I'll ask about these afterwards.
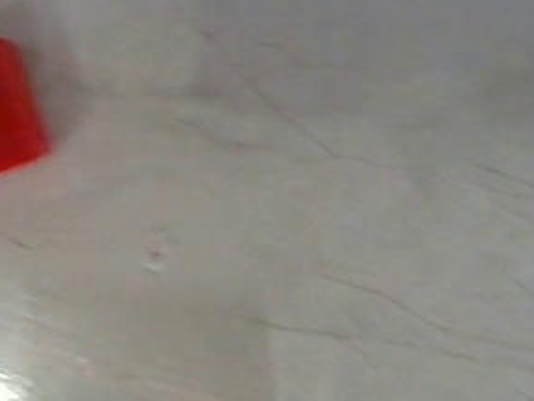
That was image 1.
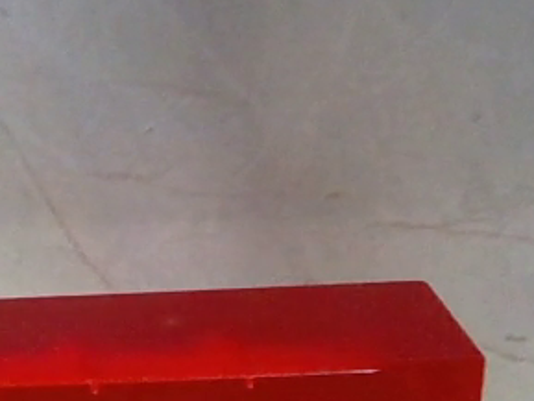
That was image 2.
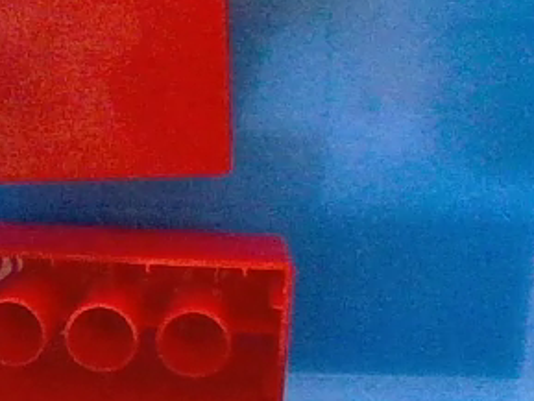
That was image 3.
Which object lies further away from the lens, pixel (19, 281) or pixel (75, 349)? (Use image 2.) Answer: That would be pixel (19, 281).
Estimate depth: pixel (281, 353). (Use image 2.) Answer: Somewhere near 3.0 inches.
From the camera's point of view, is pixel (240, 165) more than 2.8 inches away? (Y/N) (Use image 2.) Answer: Y.
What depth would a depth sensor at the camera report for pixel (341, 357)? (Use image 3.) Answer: I'd say 5.9 inches.
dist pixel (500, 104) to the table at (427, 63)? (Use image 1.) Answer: Somewhere around 0.8 inches.
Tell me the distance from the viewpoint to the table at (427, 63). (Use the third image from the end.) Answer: That's 7.6 inches.
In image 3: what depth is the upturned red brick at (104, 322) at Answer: About 5.0 inches.
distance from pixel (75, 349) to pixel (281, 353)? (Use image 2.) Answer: Around 0.9 inches.
